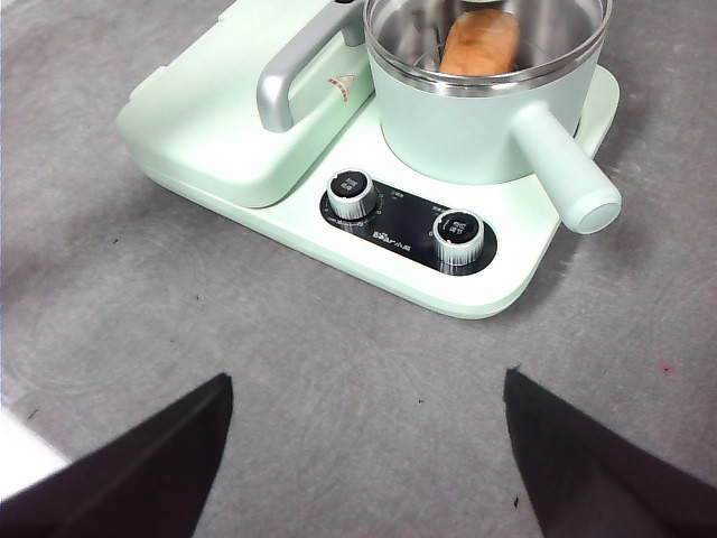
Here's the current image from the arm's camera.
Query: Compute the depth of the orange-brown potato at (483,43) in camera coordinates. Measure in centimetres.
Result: Maybe 32.2 cm.
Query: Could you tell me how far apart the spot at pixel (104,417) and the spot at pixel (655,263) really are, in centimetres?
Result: Straight line: 41.9 cm.
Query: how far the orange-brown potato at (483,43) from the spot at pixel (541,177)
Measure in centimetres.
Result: Estimated: 9.7 cm.
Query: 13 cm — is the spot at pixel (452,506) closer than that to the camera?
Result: No
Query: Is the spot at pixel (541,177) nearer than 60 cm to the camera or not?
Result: Yes
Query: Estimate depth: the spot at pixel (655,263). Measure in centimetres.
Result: Looks like 37.5 cm.
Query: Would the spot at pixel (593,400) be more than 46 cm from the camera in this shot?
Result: No
